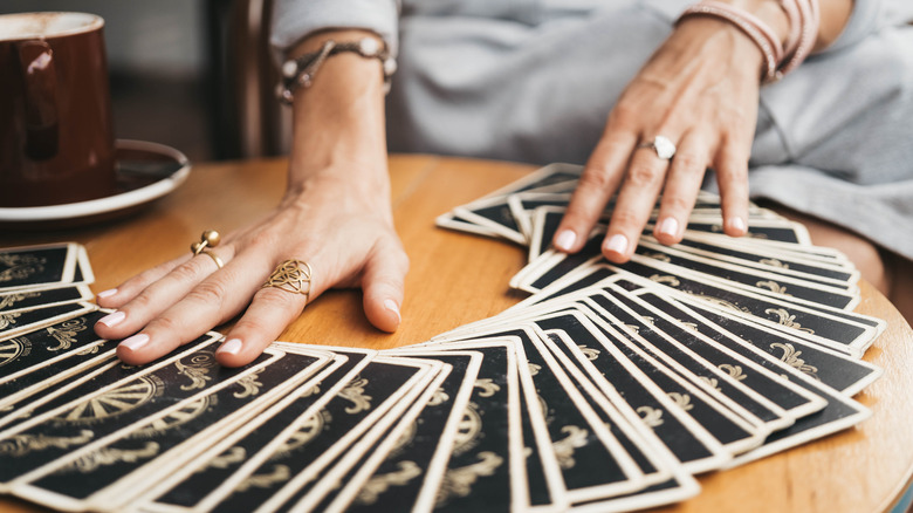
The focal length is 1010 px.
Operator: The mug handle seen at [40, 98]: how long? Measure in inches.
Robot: 2.1 inches
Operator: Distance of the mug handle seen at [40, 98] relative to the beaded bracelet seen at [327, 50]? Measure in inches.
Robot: 6.2 inches
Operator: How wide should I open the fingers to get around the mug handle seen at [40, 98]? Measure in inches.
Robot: 0.5 inches
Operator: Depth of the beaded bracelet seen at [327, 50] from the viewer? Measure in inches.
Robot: 21.7 inches
